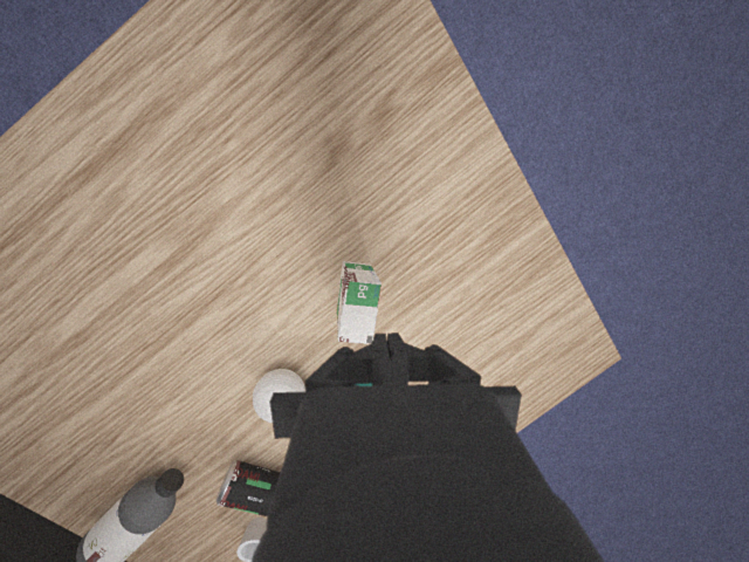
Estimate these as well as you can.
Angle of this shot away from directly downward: 18 degrees
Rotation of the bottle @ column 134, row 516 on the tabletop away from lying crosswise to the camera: 45 degrees
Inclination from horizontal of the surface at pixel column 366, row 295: 0 degrees
